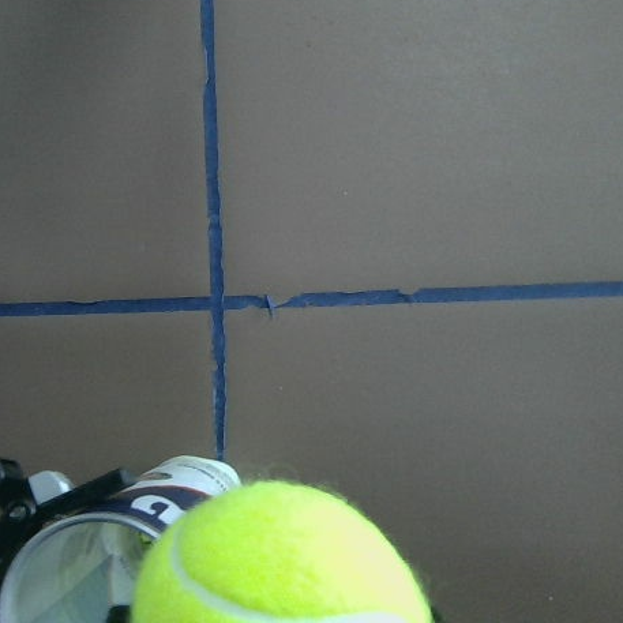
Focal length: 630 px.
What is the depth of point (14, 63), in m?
0.488
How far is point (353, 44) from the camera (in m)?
0.452
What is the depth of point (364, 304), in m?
0.432
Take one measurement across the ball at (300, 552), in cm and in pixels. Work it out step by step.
Actual span ≈ 6.2 cm
Endpoints: (147, 552), (398, 552)
Apparent span = 398 - 147 = 251 px
